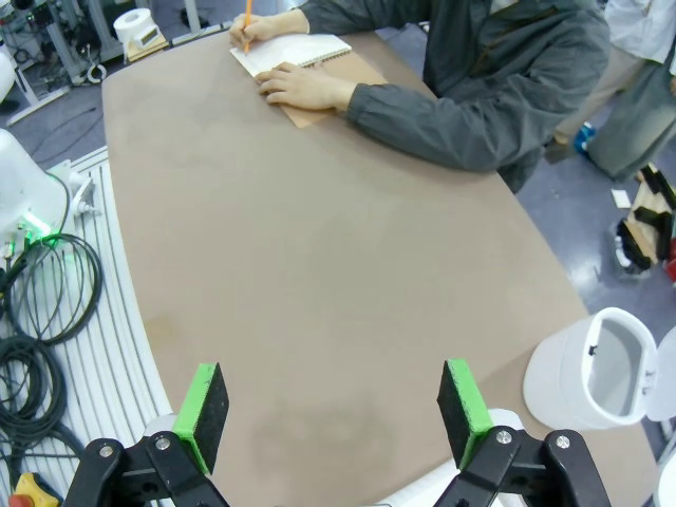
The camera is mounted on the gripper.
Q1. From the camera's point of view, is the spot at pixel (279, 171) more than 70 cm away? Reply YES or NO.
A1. NO.

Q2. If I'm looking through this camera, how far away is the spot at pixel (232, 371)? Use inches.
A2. Maybe 18 in.

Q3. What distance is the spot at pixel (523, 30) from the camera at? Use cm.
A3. Somewhere near 51 cm.

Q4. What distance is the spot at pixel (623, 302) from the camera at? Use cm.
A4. Somewhere near 151 cm.

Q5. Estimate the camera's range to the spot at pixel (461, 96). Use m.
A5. The spot at pixel (461, 96) sits about 0.69 m away.

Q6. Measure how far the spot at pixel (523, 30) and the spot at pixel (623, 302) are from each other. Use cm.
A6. Around 160 cm.

